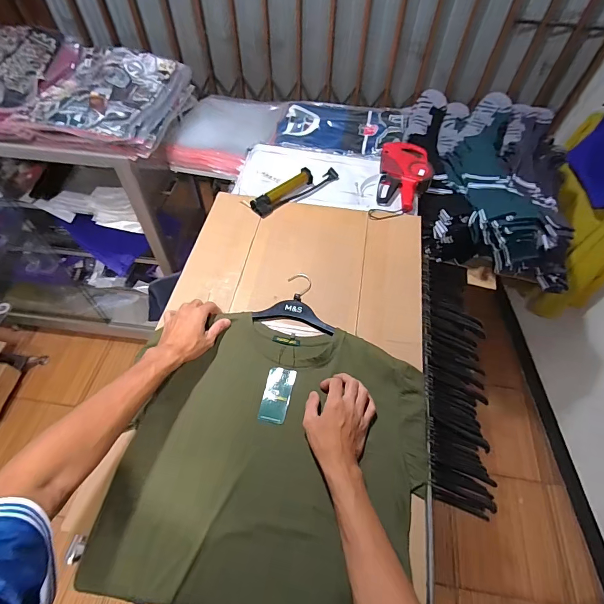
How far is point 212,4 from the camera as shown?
184.2 centimetres

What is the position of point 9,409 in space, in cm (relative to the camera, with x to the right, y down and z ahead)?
(-131.7, 48.6, 163.9)

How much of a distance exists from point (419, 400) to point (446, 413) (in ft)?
1.39

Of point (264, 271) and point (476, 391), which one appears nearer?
point (264, 271)

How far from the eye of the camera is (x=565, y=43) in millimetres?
1679

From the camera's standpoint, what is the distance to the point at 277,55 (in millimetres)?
1933

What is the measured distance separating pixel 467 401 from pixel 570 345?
1.07 metres

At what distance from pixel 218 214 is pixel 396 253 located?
431 mm

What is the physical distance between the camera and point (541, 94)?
1851 millimetres

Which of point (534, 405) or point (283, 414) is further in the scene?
point (534, 405)

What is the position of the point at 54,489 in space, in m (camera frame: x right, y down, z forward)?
(-0.251, 0.191, 0.367)

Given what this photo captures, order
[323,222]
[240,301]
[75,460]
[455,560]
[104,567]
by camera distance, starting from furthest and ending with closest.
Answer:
[455,560], [323,222], [240,301], [104,567], [75,460]

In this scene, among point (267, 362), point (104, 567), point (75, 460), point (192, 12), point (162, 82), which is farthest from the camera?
point (192, 12)

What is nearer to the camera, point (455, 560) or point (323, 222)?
point (323, 222)

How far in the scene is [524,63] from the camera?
1779mm

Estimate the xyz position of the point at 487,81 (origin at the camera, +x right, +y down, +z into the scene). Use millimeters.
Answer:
(970, -1147, 1874)

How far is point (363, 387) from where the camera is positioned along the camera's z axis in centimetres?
59.8

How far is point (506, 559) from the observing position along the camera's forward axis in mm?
1379

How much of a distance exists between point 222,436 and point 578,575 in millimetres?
1621

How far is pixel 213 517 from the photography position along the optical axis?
51.3 cm

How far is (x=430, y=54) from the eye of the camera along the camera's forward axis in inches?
71.78

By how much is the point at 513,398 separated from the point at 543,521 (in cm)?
49.8

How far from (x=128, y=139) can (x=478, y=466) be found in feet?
3.79
